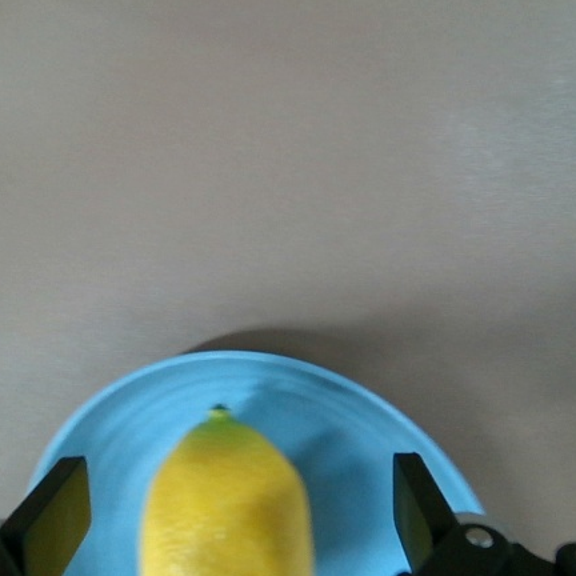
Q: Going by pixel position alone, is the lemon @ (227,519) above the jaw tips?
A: no
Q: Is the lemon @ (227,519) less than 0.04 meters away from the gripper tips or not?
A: yes
